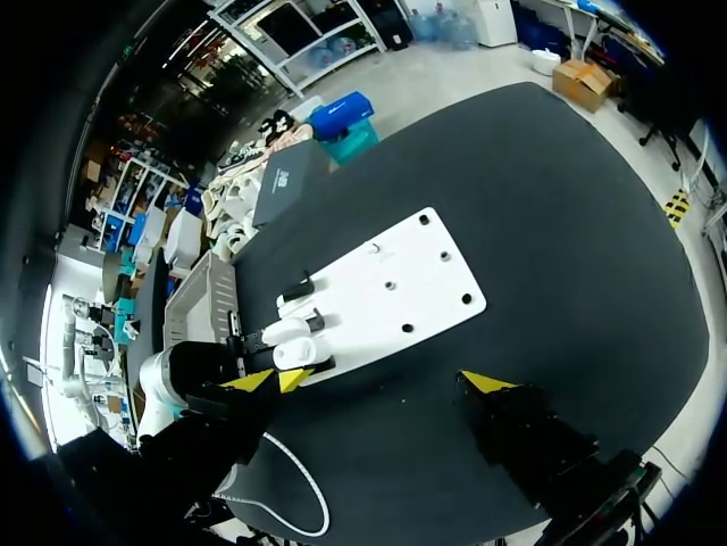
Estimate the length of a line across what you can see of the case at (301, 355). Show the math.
Real size ≈ 2.5 cm
Edge pixels: (297, 337), (305, 366)
Size in the image = √((305 − 297)² + (366 − 337)²) = 30 px
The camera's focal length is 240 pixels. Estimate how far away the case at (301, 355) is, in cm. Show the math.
Depth = focal length × real size ÷ size in the image = 240 × 2.5 ÷ 30 = 20.0 cm
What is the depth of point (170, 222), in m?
1.874
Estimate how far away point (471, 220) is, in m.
0.292
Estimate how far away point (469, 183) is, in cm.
30.3
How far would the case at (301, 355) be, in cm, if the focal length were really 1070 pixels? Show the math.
Depth = focal length × real size ÷ size in the image = 1070 × 2.5 ÷ 30 = 89.2 cm
